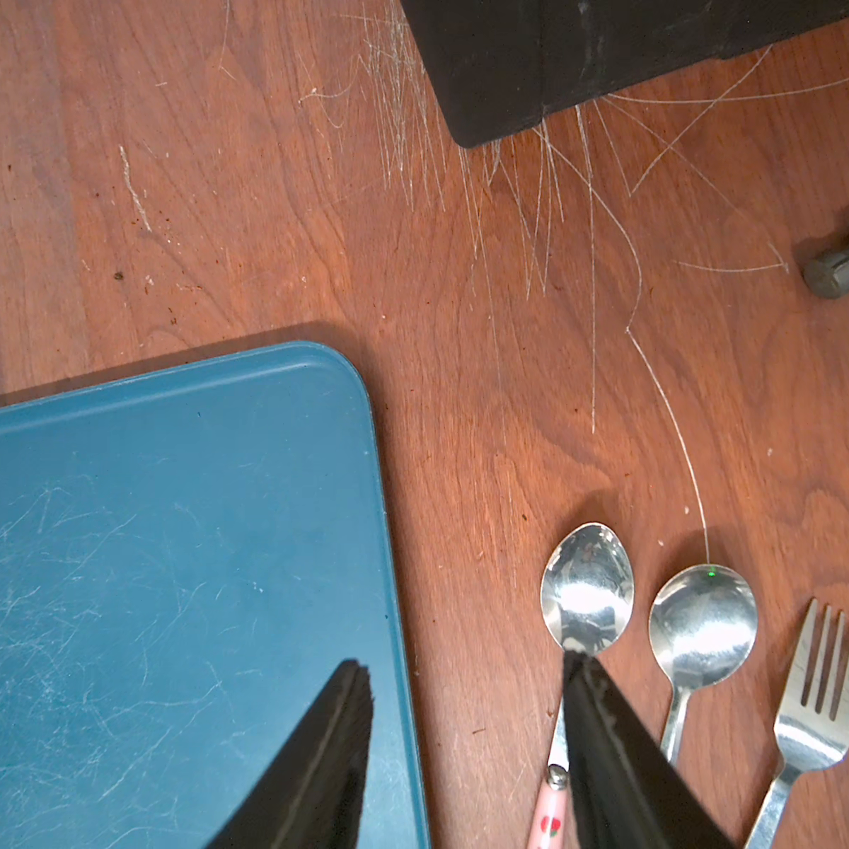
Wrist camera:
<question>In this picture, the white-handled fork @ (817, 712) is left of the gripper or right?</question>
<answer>Confirmed: right.</answer>
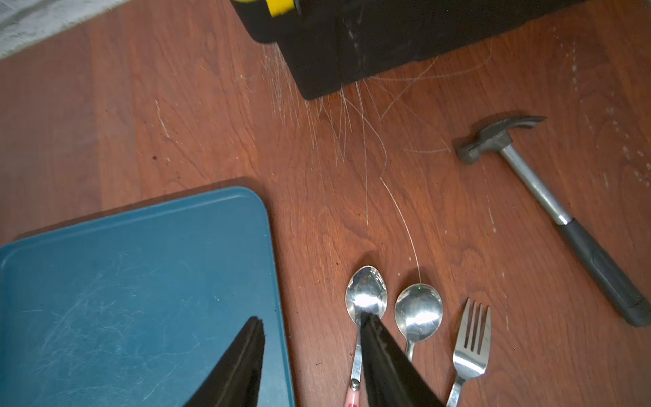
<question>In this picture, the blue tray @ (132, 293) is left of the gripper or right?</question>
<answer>Confirmed: left.</answer>
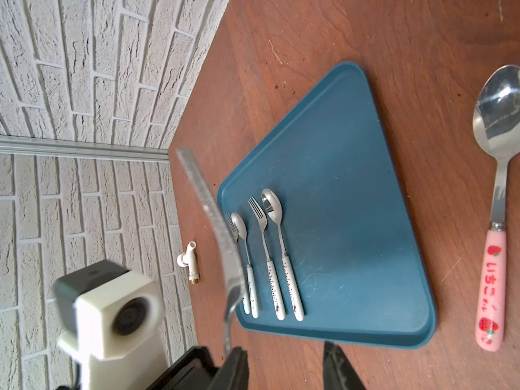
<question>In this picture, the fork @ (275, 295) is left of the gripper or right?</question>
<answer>Confirmed: left.</answer>
